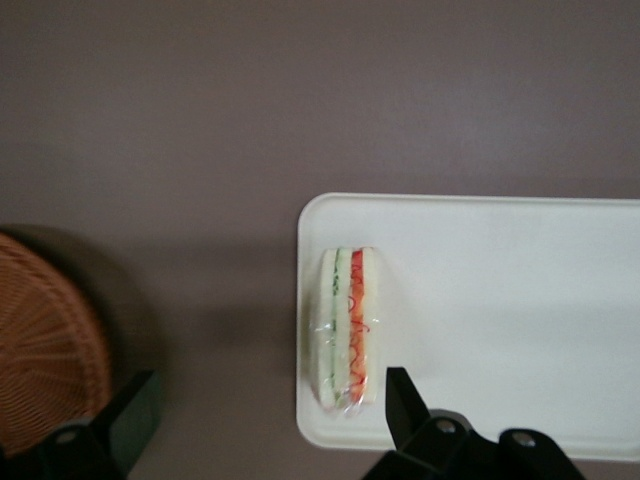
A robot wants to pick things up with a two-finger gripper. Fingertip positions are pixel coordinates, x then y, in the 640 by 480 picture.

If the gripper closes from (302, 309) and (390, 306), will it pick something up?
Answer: Yes

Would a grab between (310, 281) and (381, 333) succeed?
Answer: No

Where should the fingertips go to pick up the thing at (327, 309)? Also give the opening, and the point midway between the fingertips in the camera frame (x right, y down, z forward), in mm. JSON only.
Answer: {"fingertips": [[302, 324], [389, 326]], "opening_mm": 77, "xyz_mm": [21, 72, 346]}

